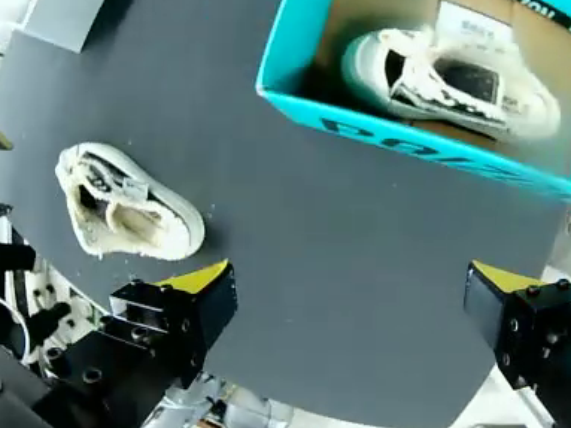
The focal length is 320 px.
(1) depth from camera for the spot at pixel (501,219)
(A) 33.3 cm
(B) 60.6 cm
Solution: (A)
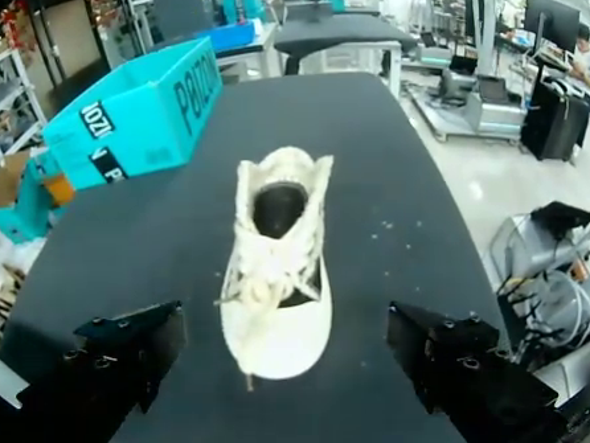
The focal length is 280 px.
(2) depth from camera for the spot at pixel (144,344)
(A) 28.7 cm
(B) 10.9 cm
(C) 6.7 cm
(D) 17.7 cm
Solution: (C)
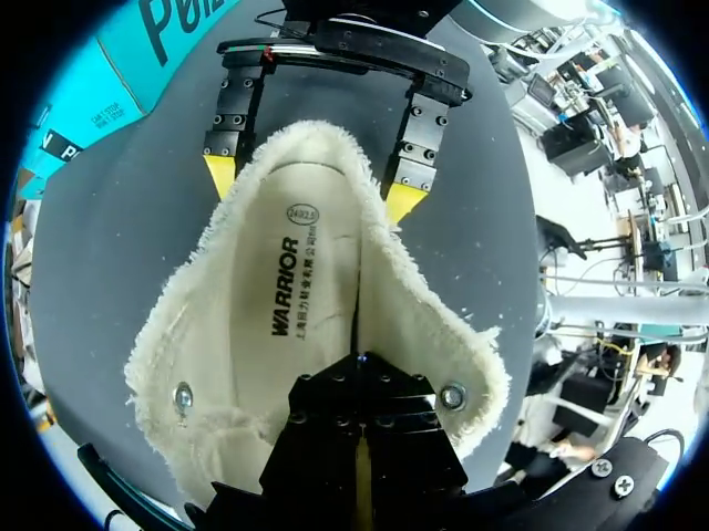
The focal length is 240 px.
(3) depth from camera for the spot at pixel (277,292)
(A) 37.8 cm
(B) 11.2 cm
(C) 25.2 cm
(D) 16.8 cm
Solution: (B)
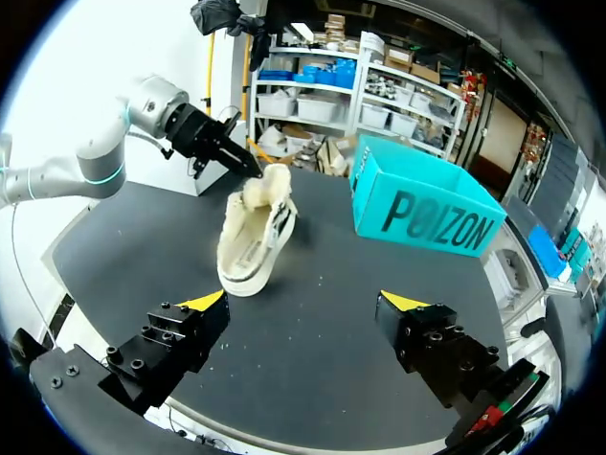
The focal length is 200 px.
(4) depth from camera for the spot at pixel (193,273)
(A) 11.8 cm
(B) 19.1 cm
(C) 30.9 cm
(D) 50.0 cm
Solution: (C)
